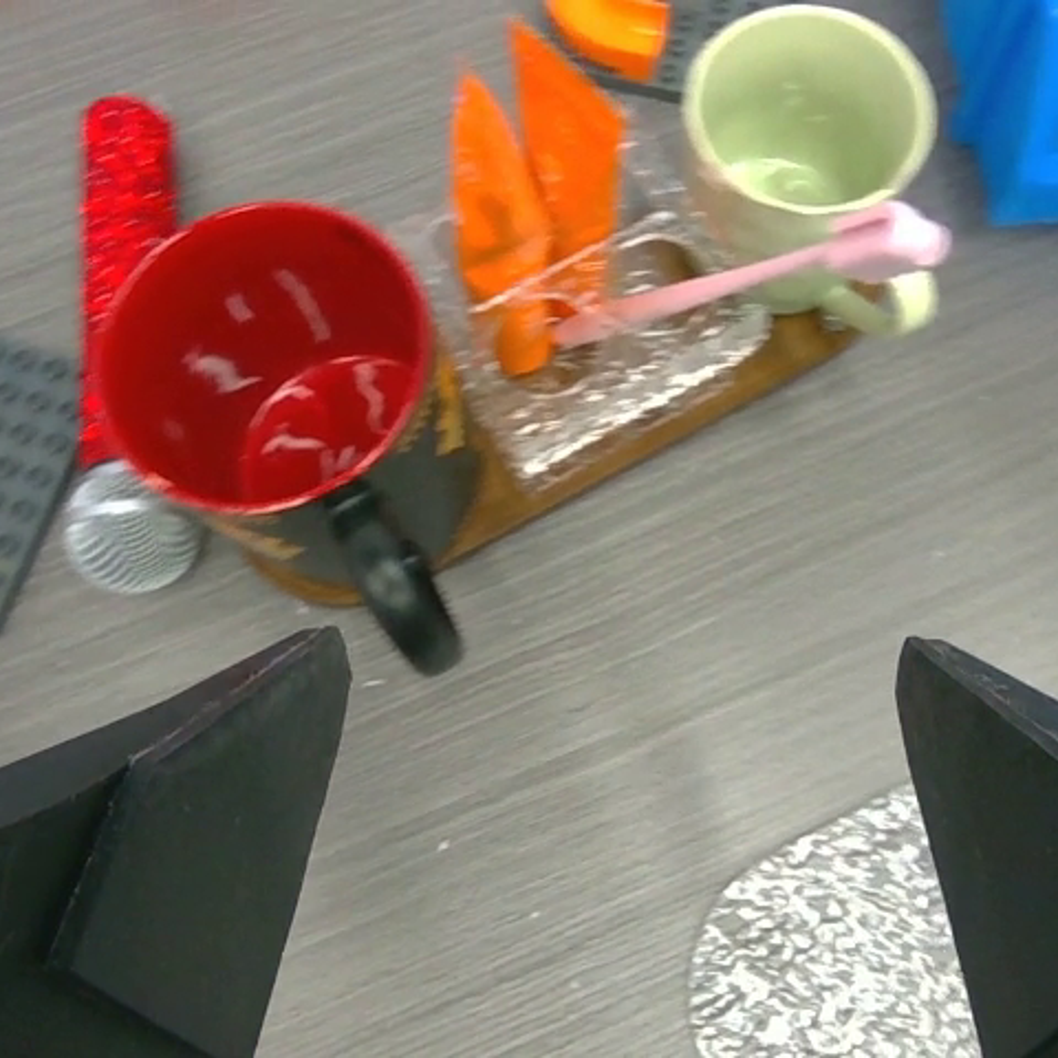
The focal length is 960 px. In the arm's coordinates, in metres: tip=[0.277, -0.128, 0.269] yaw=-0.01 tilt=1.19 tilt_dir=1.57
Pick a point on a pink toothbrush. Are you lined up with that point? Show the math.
Pink toothbrush: pixel (884, 243)
Where the gripper would land if lowered vertically: (627, 769)
Offset right in the image ≈ 0.071 m
Offset up in the image ≈ 0.126 m
Image right, in the arm's axes = (cos(yaw), sin(yaw)) = (cos(-0.01), sin(-0.01)) = (1.000, -0.010)
Image up, in the arm's axes = (-sin(yaw), cos(yaw)) = (0.010, 1.000)
Move = offset right · image right + offset up · image up = 0.071 · (1.000, -0.010) + 0.126 · (0.010, 1.000) = (0.072, 0.125) m
Target = tip + move = (0.277, -0.128) + (0.072, 0.125) = (0.349, -0.003) m
Length of the move = √(0.072² + 0.125²) = 0.144 m
Lined up (within 0.02 m)? 0.144 ≥ 0.02, so no
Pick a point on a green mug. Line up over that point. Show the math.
Green mug: pixel (807, 100)
Where the gripper would land if lowered vertically: (627, 769)
Offset right in the image ≈ 0.072 m
Offset up in the image ≈ 0.257 m
Image right, in the arm's axes = (cos(yaw), sin(yaw)) = (cos(-0.01), sin(-0.01)) = (1.000, -0.010)
Image up, in the arm's axes = (-sin(yaw), cos(yaw)) = (0.010, 1.000)
Move = offset right · image right + offset up · image up = 0.072 · (1.000, -0.010) + 0.257 · (0.010, 1.000) = (0.075, 0.256) m
Target = tip + move = (0.277, -0.128) + (0.075, 0.256) = (0.352, 0.128) m
Length of the move = √(0.075² + 0.256²) = 0.267 m
Lined up before the move (within 0.02 m)? 0.267 ≥ 0.02, so no
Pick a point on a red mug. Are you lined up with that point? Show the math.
Red mug: pixel (274, 373)
Where the gripper would land if lowered vertically: (627, 769)
Offset right in the image ≈ -0.140 m
Offset up in the image ≈ 0.147 m
Image right, in the arm's axes = (cos(yaw), sin(yaw)) = (cos(-0.01), sin(-0.01)) = (1.000, -0.010)
Image up, in the arm's axes = (-sin(yaw), cos(yaw)) = (0.010, 1.000)
Move = offset right · image right + offset up · image up = -0.140 · (1.000, -0.010) + 0.147 · (0.010, 1.000) = (-0.139, 0.148) m
Target = tip + move = (0.277, -0.128) + (-0.139, 0.148) = (0.138, 0.020) m
Length of the move = √((-0.139)² + 0.148²) = 0.203 m
Lined up (within 0.02 m)? 0.203 ≥ 0.02, so no
